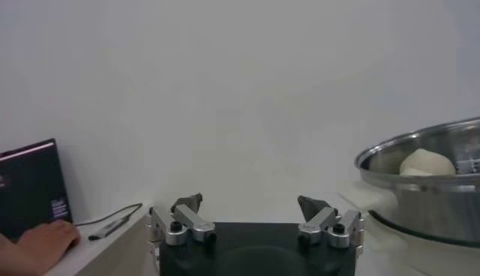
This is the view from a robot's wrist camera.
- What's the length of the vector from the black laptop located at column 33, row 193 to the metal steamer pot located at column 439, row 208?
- The Euclidean distance from the black laptop located at column 33, row 193 to the metal steamer pot located at column 439, row 208 measures 37.0 inches.
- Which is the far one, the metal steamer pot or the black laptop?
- From the camera's viewpoint, the farther of the metal steamer pot and the black laptop is the black laptop.
